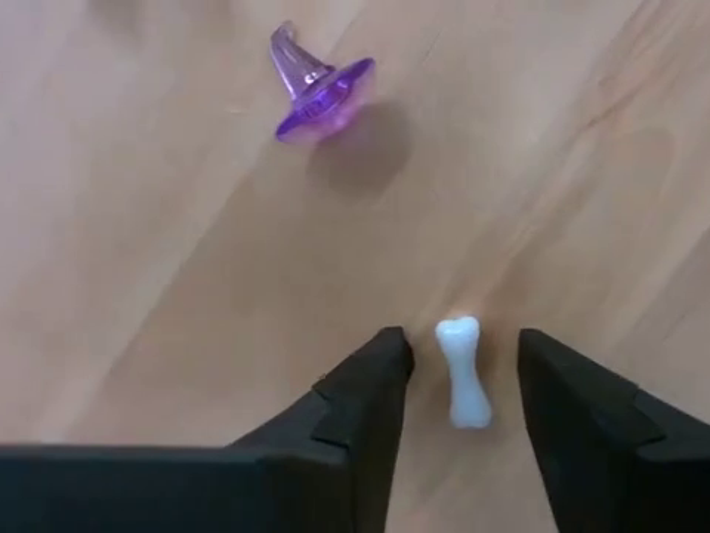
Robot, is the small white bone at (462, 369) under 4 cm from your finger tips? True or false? true
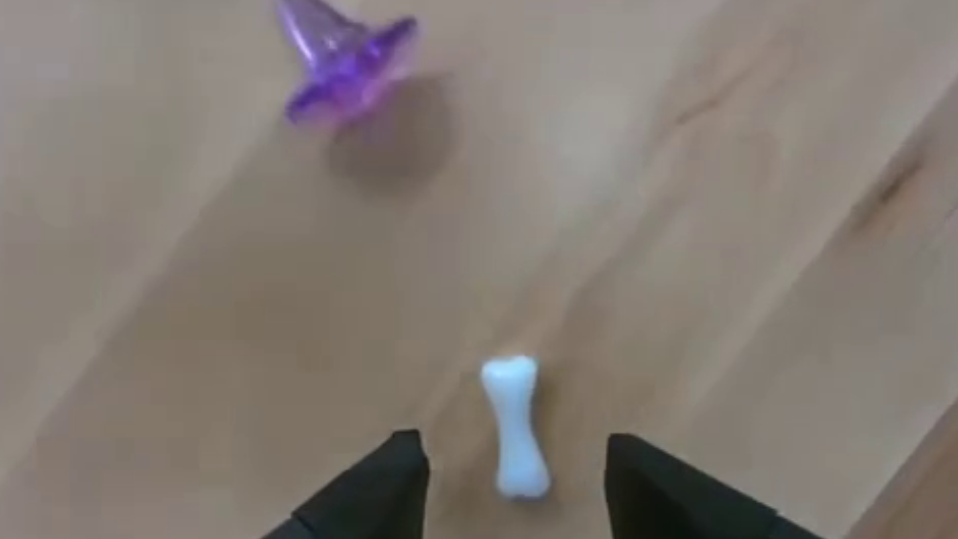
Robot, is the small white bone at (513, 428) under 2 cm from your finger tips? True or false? true
